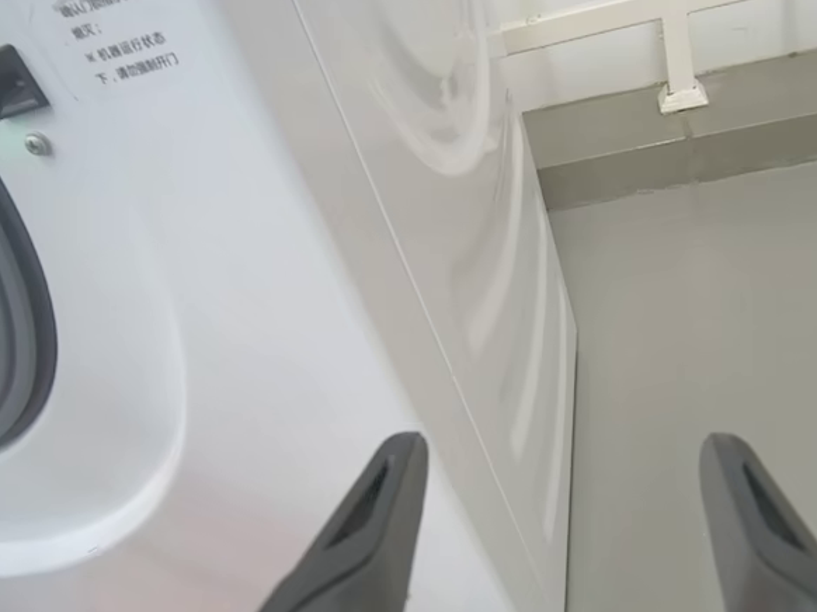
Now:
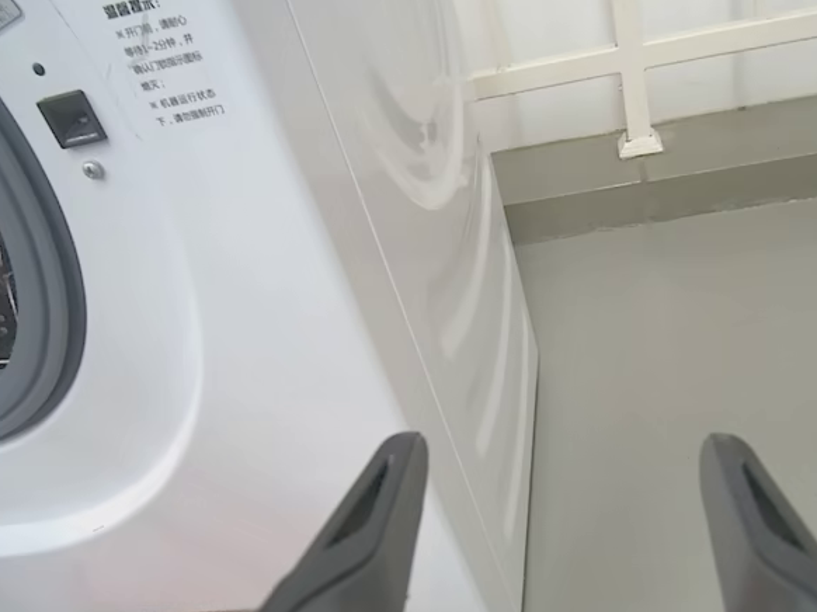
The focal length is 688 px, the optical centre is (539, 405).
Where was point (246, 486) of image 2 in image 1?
[249, 504]
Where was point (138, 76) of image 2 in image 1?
[67, 20]
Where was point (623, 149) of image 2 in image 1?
[665, 103]
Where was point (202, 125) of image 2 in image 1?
[153, 80]
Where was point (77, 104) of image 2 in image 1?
[9, 63]
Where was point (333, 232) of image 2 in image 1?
[326, 210]
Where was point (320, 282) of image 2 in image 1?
[314, 273]
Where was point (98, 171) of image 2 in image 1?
[44, 146]
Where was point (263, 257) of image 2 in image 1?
[243, 244]
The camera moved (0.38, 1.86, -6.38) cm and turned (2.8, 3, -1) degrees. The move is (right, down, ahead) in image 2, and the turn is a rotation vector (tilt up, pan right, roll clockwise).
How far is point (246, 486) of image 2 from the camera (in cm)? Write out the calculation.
Same point in image 1: (249, 504)
Lens distortion: small
Without the rotation = (249, 504) rotated by (-2.8, -3, 1) degrees = (201, 536)
Parallax in y = 536 - 486 = 50 px
Pixels from centre = 536 - 405 = 131 px
Depth = (focal length × move down - pixels from centre × move ahead) / parallax = (688 × 1.86 - 131 × (-6.38)) / 50 = (1279.68 - (-835.78)) / 50 = 2115.46 / 50 = 42.3 cm
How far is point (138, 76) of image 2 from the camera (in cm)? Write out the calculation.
Same point in image 1: (67, 20)
Lens distortion: too large to triangulate
Estimated depth ≈ 27.5 cm
